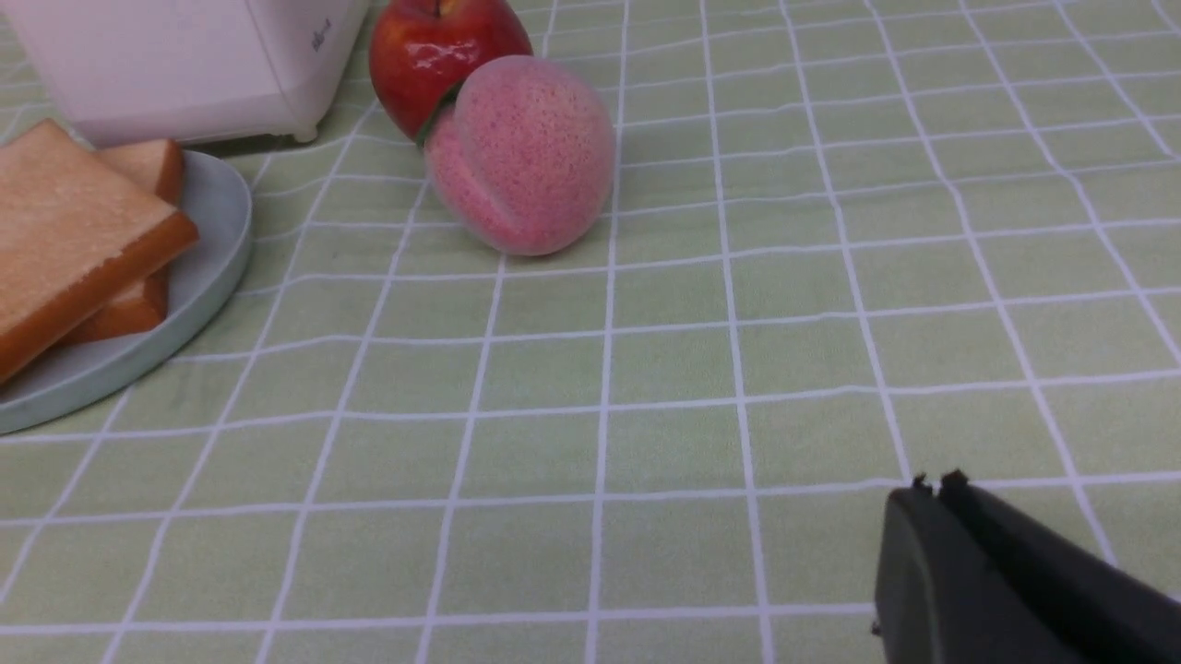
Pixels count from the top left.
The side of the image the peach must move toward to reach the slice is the left.
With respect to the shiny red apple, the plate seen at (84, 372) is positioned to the left in the frame.
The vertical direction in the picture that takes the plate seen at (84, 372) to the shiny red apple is up.
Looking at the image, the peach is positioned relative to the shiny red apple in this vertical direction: down.
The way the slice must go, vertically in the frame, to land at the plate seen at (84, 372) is down.
